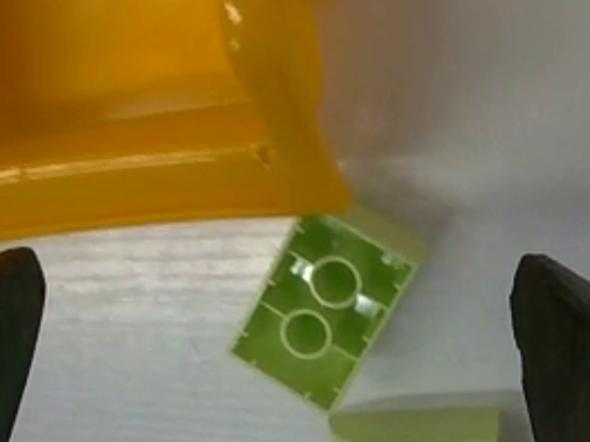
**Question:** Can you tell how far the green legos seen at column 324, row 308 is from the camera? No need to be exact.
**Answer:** The green legos seen at column 324, row 308 sits about 9 in away.

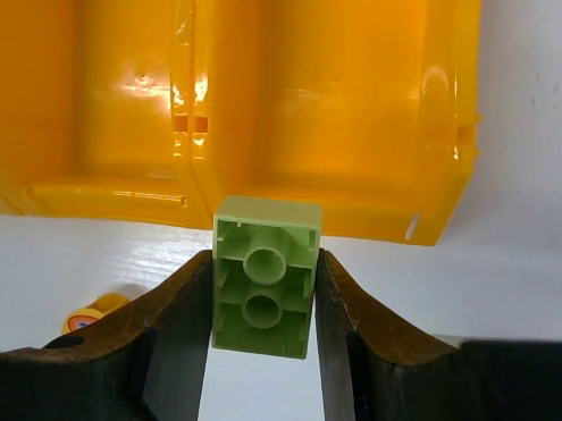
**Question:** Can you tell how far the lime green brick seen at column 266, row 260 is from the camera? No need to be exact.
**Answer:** The lime green brick seen at column 266, row 260 sits about 5 in away.

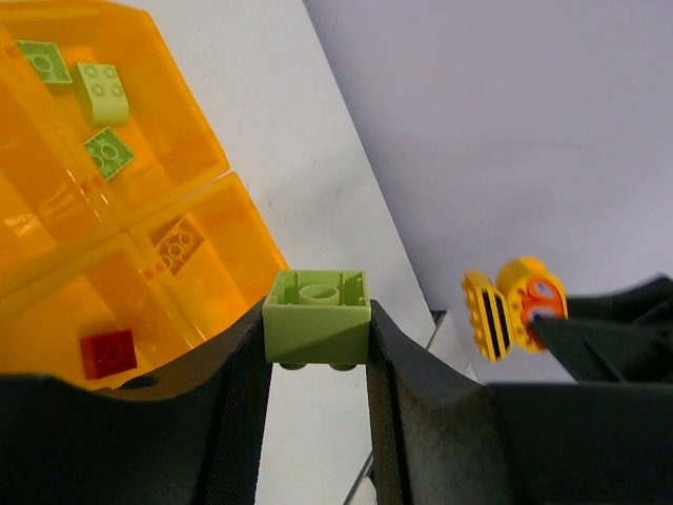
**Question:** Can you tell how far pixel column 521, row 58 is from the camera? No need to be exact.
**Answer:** Pixel column 521, row 58 sits about 23 in away.

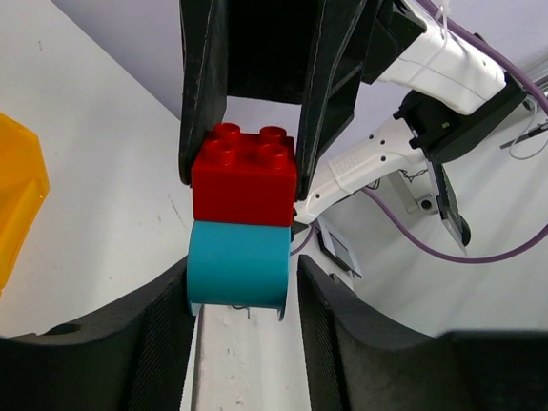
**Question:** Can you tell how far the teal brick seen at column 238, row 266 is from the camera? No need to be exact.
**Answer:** The teal brick seen at column 238, row 266 sits about 5 in away.

